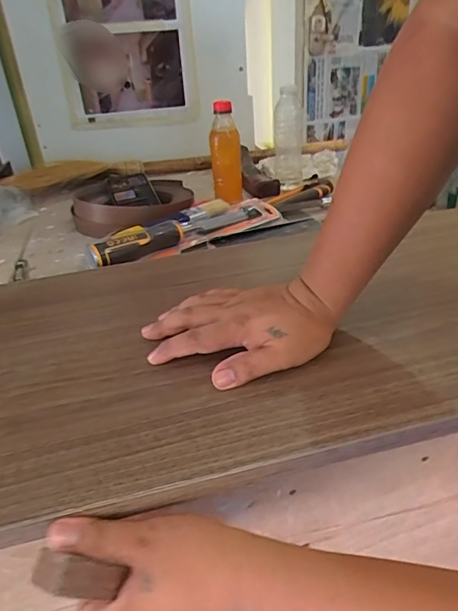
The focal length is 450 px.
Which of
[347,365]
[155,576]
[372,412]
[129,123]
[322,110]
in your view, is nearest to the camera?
[155,576]

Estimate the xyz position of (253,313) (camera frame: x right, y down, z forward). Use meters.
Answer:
(0.021, 0.007, 0.390)

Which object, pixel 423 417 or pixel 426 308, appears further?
pixel 426 308

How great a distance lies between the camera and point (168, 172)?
1069 millimetres

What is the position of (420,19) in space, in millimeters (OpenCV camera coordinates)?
(130, -195, 306)

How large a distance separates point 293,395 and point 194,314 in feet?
0.384

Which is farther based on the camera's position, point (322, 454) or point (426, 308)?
point (426, 308)

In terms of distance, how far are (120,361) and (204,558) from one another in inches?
7.65

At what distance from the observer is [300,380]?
373mm

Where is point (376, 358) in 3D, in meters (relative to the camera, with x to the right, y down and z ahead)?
(0.128, 0.046, 0.391)

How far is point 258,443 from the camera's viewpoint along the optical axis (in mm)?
321

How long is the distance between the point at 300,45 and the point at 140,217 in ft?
5.813

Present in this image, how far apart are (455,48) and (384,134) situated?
67 millimetres

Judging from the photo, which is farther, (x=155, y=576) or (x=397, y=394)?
(x=397, y=394)

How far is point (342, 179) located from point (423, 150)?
0.206 feet

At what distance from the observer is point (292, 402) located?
0.353m

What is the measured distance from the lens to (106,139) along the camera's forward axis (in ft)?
3.856

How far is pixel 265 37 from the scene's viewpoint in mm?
1821

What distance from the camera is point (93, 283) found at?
536 millimetres

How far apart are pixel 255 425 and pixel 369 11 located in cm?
238.4

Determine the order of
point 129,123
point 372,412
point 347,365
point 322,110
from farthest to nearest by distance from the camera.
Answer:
point 322,110 > point 129,123 > point 347,365 > point 372,412

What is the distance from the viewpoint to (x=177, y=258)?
0.586 meters

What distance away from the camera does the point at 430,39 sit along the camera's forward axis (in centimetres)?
30.4
